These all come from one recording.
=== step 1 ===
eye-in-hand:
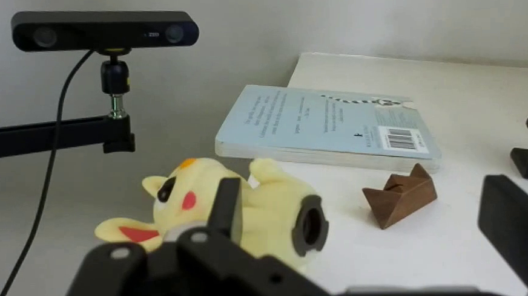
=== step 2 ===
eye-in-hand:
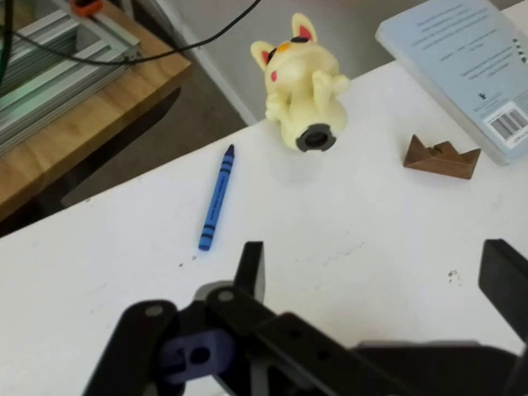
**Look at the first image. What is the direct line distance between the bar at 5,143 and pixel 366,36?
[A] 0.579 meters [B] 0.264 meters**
A

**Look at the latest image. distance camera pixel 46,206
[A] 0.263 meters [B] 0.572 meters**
B

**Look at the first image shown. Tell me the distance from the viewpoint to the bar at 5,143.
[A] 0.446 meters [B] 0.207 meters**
A

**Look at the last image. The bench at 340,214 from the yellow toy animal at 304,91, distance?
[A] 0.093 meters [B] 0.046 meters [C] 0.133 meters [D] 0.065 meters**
A

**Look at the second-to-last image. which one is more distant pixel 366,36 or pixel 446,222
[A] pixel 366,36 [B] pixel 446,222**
A

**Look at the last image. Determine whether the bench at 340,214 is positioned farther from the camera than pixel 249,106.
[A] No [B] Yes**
A

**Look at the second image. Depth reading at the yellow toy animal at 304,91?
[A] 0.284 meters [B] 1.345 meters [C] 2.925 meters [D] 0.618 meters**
A

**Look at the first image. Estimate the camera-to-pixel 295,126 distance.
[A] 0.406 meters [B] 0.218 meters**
A

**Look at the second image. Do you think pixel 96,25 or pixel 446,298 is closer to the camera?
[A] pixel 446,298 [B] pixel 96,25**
A

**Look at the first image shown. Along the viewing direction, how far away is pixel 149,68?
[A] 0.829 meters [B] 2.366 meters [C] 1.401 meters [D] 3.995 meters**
A

